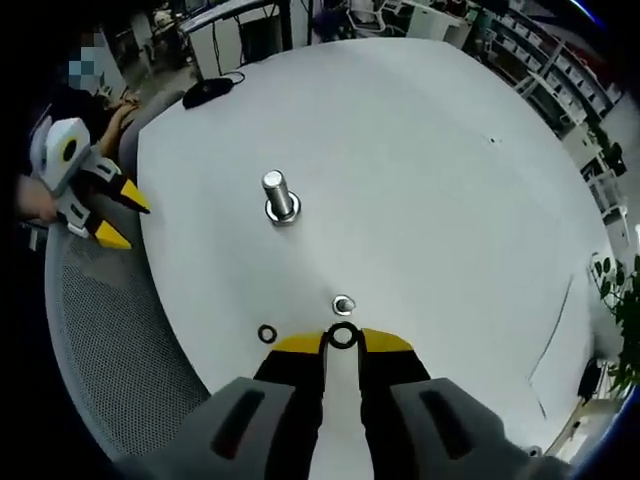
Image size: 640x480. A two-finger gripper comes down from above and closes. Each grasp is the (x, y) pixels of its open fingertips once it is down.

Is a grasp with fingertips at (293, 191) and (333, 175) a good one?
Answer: No

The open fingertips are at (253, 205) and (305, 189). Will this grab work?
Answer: Yes

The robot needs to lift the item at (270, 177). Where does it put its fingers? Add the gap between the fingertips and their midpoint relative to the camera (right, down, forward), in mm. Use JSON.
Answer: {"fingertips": [[259, 207], [300, 190]], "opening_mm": 41, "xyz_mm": [-50, -37, 190]}

